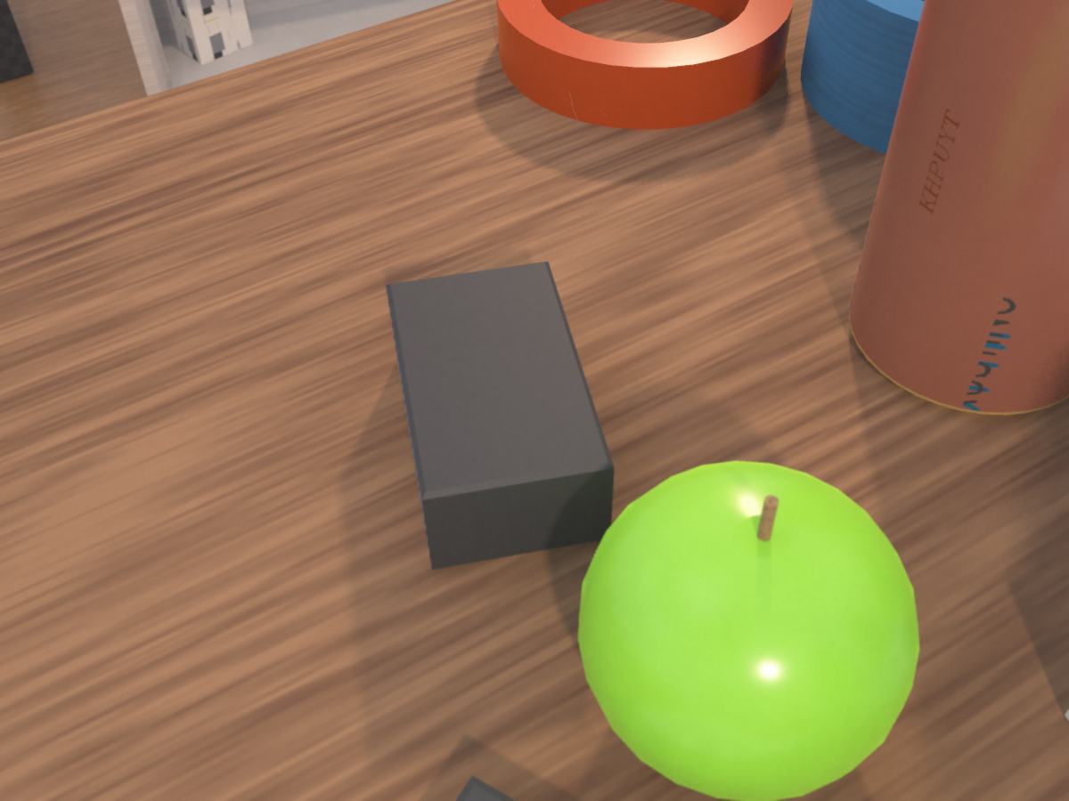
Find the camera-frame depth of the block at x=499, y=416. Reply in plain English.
Depth: 26.6 centimeters.
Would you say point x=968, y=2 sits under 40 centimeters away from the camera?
Yep.
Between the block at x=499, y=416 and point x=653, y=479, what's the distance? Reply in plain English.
4.8 centimeters or so.
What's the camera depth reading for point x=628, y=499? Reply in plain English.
I'd estimate 28.6 centimeters.
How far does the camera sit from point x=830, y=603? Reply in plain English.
Somewhere near 19.7 centimeters.
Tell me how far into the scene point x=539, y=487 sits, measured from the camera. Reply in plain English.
It's 25.6 centimeters away.
